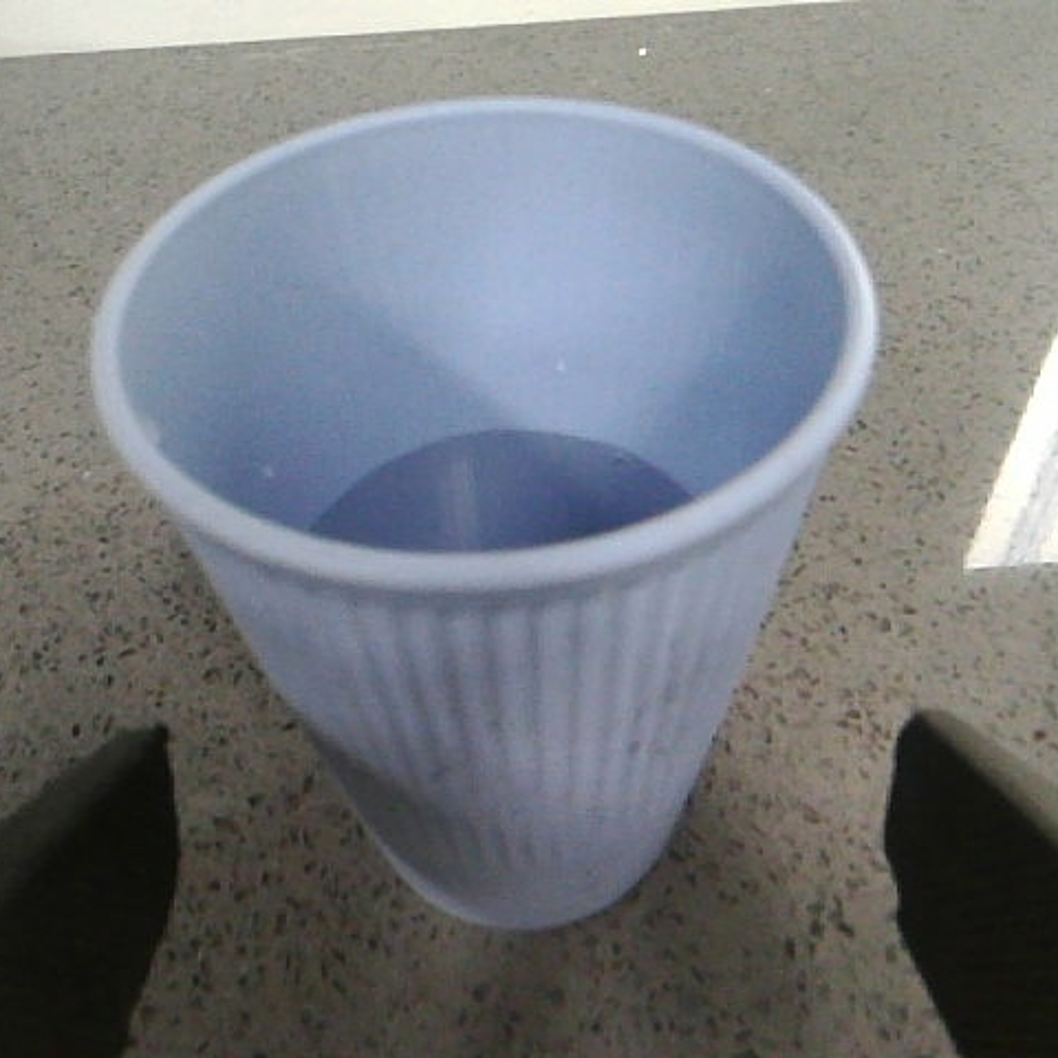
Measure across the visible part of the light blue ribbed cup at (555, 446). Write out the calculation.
Physical span ≈ 7.9 cm
Edges: (251, 647), (855, 249)
Span in the image = √((855 − 251)² + (647 − 249)²) = 723 px
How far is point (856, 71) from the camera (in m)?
0.38
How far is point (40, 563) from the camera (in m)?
0.23
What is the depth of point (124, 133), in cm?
36.2
